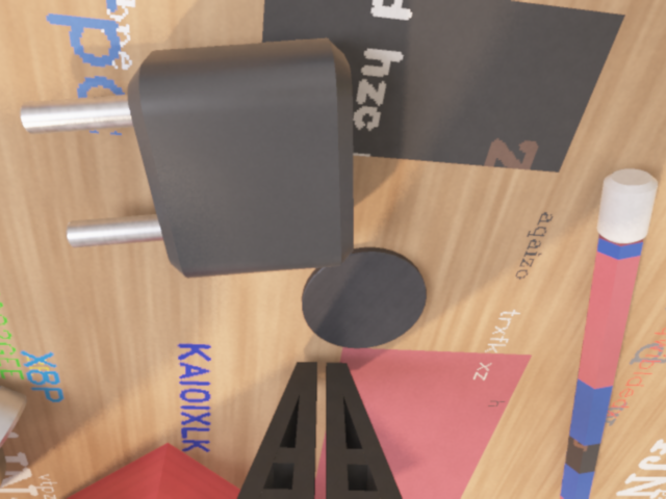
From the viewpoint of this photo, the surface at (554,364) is 12 cm away.
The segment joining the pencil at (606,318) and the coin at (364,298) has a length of 5 cm.
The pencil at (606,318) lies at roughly 10 cm from the camera.
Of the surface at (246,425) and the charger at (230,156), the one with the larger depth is the surface at (246,425).
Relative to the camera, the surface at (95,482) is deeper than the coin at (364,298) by 3 cm.
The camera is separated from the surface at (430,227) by 9 cm.
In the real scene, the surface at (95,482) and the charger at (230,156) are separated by 11 cm, point to point.
